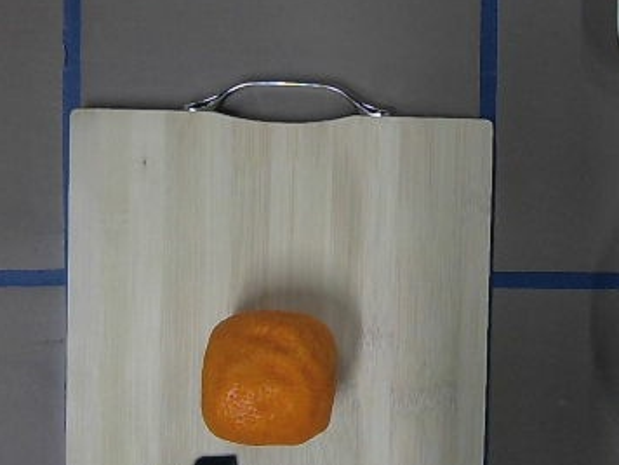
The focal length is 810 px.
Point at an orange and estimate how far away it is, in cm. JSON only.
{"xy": [272, 378], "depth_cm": 40.1}
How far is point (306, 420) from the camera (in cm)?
40.5
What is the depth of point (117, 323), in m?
0.466
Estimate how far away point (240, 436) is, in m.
0.405
